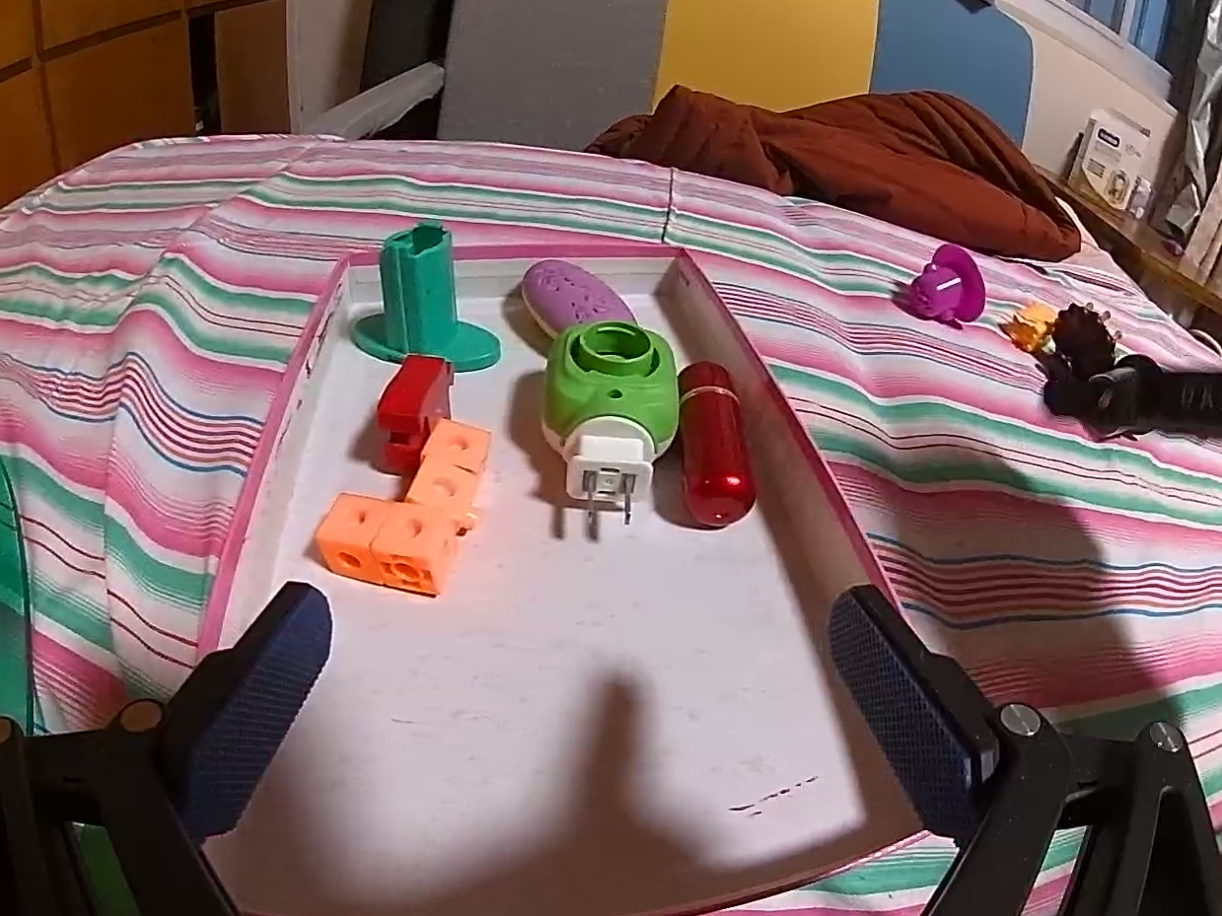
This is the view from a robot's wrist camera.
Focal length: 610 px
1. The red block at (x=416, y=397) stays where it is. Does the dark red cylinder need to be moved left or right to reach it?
Left.
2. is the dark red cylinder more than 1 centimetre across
Yes.
